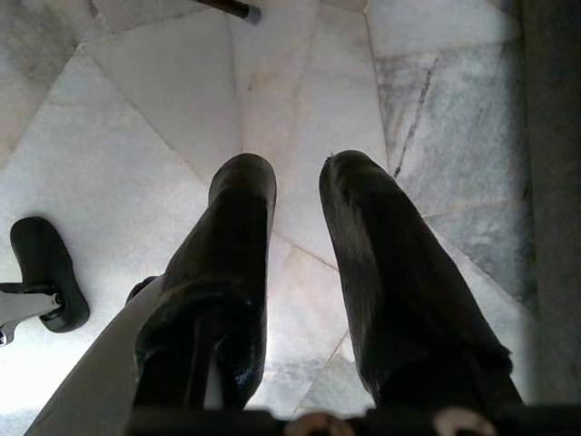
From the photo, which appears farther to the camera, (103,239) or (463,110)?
(463,110)

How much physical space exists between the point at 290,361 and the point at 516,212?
0.512m

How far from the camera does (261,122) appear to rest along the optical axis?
0.622 metres

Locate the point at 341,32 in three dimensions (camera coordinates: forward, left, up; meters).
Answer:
(0.627, -0.087, 0.307)

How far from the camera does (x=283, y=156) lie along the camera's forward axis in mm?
630

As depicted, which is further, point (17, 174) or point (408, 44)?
point (408, 44)

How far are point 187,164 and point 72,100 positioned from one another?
8.26 inches

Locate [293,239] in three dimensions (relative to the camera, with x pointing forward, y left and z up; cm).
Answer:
(64.0, -0.4, -5.2)

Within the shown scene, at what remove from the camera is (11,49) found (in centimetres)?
57.3

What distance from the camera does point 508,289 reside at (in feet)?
2.285

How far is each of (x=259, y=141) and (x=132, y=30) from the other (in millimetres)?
270

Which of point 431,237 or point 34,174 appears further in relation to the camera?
point 34,174

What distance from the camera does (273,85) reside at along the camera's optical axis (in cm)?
62.0

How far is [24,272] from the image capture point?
22.80 inches

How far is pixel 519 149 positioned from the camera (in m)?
0.678

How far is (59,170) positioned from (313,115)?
0.434 metres

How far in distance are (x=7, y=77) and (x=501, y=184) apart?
871 mm

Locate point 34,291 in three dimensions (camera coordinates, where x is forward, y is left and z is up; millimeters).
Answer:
(546, 393, -125)

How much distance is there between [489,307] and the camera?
69.6 cm

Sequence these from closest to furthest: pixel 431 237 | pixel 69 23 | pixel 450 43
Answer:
pixel 431 237 → pixel 69 23 → pixel 450 43

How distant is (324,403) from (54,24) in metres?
0.798

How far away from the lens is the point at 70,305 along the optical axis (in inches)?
23.19

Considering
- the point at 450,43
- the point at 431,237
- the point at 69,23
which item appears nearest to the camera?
the point at 431,237
